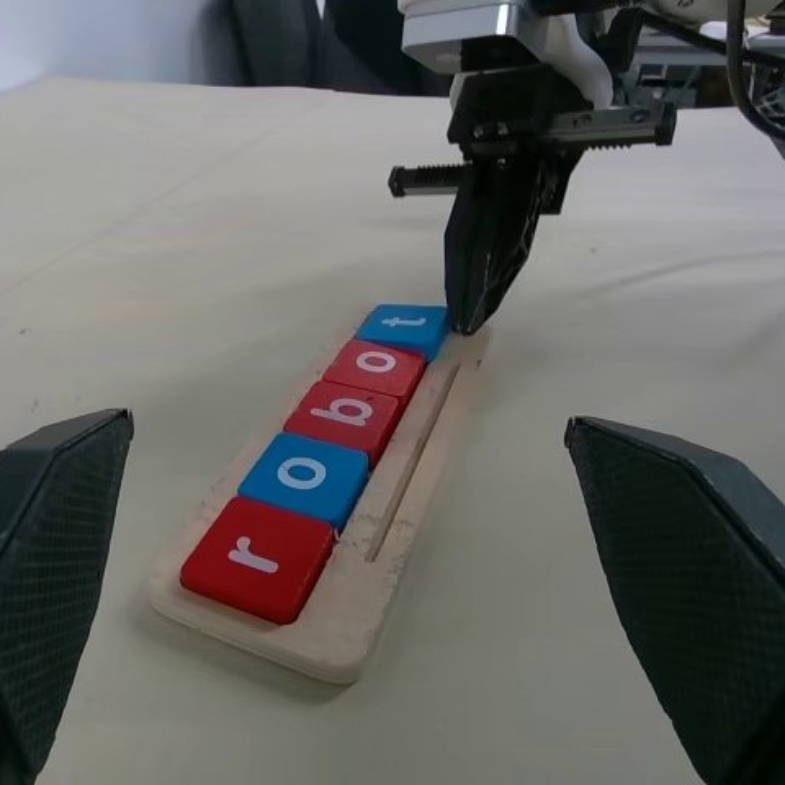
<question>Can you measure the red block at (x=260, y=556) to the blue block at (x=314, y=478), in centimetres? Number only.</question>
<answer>3.3</answer>
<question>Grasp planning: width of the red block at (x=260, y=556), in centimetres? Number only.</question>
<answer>3.2</answer>
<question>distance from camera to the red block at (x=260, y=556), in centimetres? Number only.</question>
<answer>16.9</answer>
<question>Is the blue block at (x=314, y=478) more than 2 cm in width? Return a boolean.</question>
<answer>True</answer>
